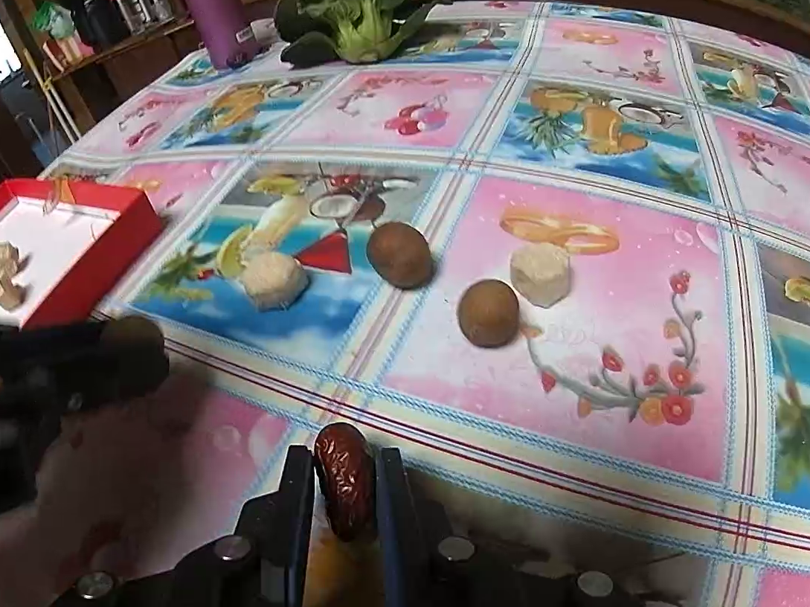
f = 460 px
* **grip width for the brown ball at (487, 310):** 2.0 centimetres
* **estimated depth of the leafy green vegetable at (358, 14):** 30.8 centimetres
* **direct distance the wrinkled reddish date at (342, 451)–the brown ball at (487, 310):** 6.4 centimetres
